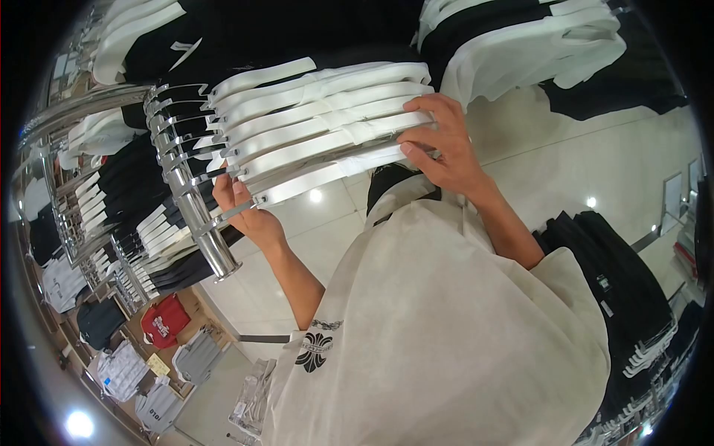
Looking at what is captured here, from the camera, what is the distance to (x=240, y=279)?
2210 millimetres

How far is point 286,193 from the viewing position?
0.814 feet

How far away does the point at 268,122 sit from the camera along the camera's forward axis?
0.228 meters

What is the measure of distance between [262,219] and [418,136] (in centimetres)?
21.7

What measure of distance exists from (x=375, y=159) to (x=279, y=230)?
158mm

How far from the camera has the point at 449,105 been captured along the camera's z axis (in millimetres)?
243

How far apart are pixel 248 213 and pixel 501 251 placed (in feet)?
1.206

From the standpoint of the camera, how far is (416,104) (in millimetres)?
251

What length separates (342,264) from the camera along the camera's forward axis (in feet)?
1.210

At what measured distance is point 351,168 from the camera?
10.81 inches

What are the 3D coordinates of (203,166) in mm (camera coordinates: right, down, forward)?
(-325, -138, 377)

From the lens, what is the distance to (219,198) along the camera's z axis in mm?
251

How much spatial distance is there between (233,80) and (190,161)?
0.934ft

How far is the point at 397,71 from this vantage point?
24.1 cm

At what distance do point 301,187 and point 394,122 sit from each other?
14.0cm

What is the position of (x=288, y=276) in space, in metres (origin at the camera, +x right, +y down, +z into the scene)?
(-0.109, 0.065, 0.330)

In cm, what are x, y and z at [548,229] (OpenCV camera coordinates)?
(125.4, -2.8, 115.8)
